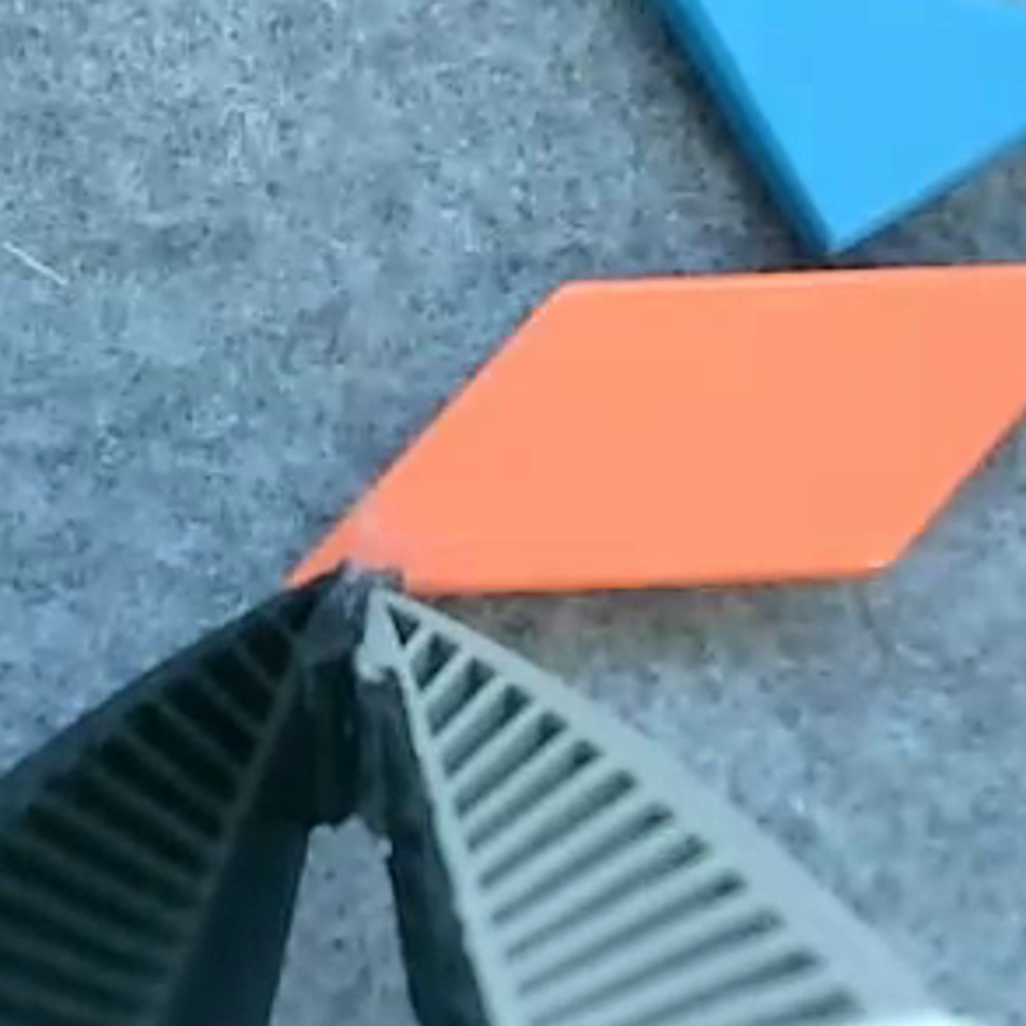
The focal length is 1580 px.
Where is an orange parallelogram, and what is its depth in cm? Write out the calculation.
Pixel: (674, 432)
Edges: (708, 279), (721, 584)
Apparent span = √((721 − 708)² + (584 − 279)²) = 305 px
Physical span ≈ 2.4 cm
Distance = focal length × physical span ÷ apparent span = 1580 × 2.4 ÷ 305 = 12.4 cm
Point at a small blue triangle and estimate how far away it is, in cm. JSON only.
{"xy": [866, 85], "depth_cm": 13.0}
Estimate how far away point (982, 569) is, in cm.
13.5
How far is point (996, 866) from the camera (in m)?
0.133
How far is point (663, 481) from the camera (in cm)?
12.6
